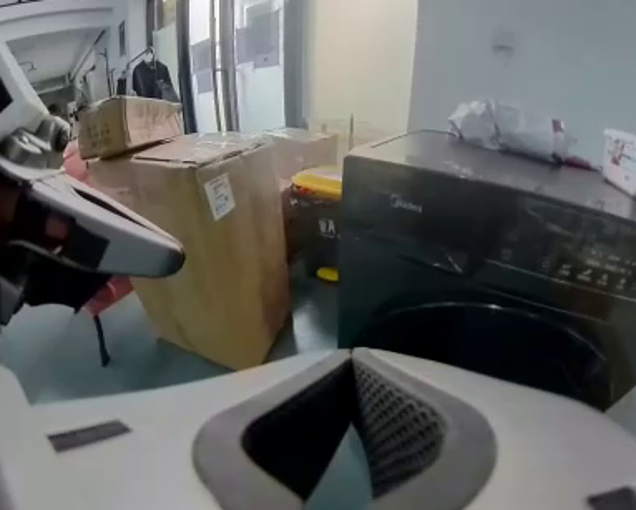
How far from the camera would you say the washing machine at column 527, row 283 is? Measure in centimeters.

Its depth is about 24.9 cm.

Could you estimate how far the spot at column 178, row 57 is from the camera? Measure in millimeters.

The camera is 2067 mm from the spot at column 178, row 57.

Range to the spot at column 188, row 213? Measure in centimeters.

The depth is 54.5 cm.

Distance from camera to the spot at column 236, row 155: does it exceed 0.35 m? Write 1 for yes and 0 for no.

1

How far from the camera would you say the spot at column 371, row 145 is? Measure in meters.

0.380 m or so.

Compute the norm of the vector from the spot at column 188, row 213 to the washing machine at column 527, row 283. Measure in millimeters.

That's roughly 641 mm.

